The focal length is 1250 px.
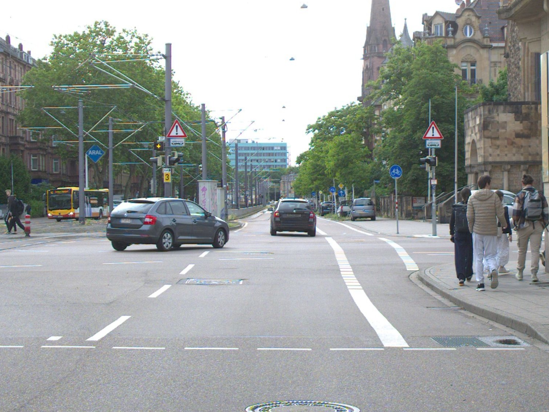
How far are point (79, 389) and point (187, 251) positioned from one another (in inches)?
903

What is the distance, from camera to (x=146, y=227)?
32684mm

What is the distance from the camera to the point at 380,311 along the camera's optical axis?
17.1 metres

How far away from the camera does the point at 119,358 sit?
11526mm

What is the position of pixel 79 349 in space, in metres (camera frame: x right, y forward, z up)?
(-1.88, 12.16, -1.38)

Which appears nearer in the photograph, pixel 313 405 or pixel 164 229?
pixel 313 405

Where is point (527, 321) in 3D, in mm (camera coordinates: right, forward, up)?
(2888, 14291, -1314)

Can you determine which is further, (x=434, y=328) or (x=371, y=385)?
(x=434, y=328)

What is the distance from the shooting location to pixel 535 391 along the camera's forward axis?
955 cm

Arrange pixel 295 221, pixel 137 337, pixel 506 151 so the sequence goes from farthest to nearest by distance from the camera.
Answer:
pixel 506 151
pixel 295 221
pixel 137 337

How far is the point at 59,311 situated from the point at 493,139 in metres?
57.7

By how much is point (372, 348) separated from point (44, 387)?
3.91 m

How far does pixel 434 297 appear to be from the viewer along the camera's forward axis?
19999mm

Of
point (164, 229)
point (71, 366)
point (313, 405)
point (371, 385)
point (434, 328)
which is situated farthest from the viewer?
point (164, 229)

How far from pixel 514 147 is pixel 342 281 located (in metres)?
50.5

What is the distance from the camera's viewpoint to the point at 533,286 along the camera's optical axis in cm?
1990

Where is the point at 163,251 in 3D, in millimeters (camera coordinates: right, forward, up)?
(-2866, 32324, -1168)

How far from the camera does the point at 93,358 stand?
11532mm

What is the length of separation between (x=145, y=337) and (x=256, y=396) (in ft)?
13.7

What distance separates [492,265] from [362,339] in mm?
6759

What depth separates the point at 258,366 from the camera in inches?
435

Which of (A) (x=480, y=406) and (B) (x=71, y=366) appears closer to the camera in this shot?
(A) (x=480, y=406)

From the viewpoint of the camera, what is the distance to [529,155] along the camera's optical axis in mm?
71693
